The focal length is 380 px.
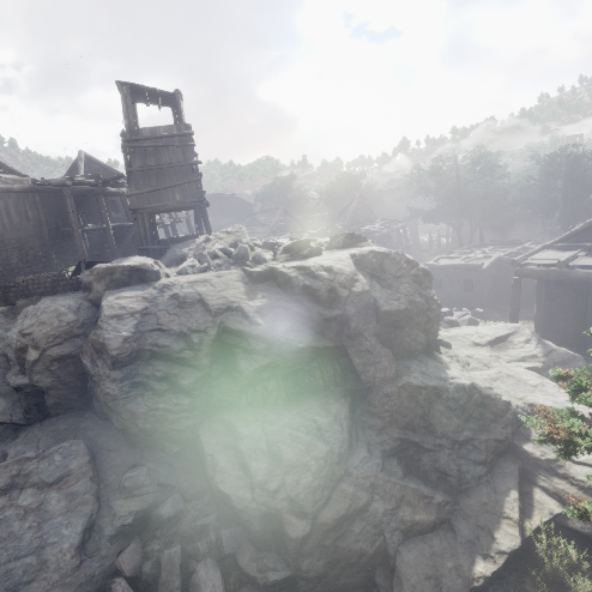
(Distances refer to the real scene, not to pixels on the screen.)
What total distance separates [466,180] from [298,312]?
125ft

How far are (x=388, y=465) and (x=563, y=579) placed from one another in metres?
3.86

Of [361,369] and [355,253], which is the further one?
[355,253]

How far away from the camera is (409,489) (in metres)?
9.25

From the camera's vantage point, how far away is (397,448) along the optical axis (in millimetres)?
10116

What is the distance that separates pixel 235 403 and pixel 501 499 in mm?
6781

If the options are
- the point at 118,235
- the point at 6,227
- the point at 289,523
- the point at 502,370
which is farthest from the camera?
the point at 118,235

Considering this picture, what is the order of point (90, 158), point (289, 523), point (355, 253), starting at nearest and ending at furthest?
1. point (289, 523)
2. point (355, 253)
3. point (90, 158)

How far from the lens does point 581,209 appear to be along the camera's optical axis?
33.8m

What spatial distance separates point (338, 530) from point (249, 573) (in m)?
1.99

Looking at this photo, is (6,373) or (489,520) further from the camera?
(6,373)

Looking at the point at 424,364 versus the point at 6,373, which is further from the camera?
the point at 6,373

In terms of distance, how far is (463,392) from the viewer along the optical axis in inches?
418

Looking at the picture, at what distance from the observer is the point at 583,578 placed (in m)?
7.86

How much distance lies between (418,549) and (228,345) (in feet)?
20.8

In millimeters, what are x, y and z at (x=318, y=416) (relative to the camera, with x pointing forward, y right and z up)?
(9895, 562, -3003)

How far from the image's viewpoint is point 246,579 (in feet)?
27.6

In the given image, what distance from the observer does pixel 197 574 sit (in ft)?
27.2

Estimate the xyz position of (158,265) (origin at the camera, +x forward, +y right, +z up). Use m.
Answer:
(12.73, -4.55, 1.05)

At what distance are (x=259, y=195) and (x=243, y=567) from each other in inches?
2971

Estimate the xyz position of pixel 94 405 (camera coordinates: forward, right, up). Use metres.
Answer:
(11.33, -5.81, -3.11)

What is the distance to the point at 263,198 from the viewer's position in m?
78.7

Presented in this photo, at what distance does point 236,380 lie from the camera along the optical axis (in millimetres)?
10346
